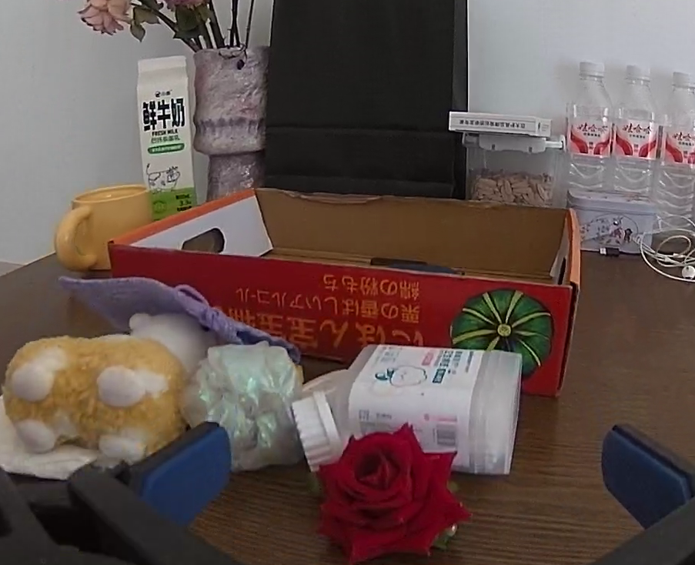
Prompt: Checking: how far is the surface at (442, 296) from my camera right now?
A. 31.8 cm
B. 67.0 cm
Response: A

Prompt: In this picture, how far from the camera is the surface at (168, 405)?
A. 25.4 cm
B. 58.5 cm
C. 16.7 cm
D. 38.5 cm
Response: A

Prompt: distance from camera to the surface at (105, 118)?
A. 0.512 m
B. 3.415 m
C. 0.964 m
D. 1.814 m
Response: C

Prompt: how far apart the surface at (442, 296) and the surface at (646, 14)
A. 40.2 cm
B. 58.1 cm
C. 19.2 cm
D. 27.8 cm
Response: B

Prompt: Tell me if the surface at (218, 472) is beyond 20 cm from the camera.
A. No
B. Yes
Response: A

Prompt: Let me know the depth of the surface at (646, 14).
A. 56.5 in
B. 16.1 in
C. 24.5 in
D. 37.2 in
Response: C

